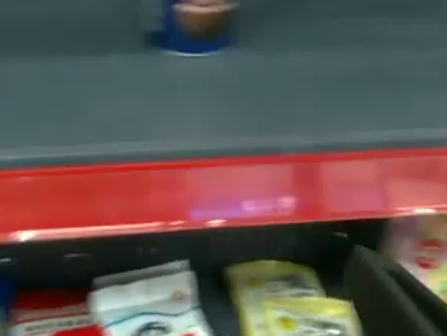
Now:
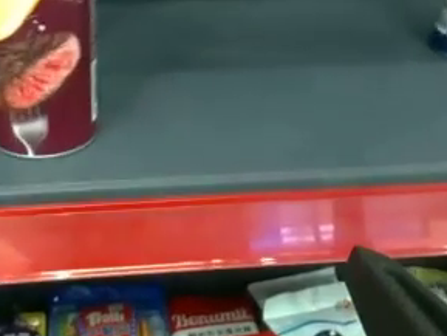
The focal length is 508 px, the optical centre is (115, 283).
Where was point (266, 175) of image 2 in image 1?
out of view
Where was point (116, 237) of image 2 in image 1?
out of view
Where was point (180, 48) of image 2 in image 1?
out of view
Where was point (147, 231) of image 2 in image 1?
out of view
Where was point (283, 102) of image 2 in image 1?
out of view
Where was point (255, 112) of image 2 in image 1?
out of view
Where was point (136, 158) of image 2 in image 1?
out of view
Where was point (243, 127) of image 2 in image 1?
out of view
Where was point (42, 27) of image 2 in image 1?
out of view
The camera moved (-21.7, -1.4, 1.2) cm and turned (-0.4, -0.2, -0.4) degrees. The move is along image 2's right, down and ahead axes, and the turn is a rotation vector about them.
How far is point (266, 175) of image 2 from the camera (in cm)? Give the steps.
In image 1: out of view, so can't triangulate
Estimated depth ~ 27.1 cm
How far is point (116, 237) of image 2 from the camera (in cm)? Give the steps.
In image 1: out of view, so can't triangulate
Estimated depth ~ 26.5 cm
